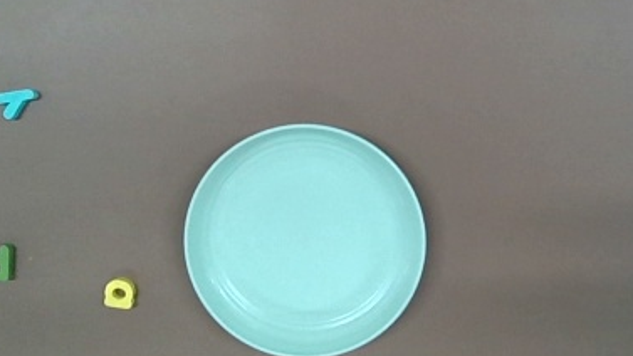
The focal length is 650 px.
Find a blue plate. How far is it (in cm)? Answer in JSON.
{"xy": [304, 239], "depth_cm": 55.4}
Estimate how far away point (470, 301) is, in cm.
56.4
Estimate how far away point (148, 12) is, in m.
0.534
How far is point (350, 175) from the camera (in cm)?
54.5
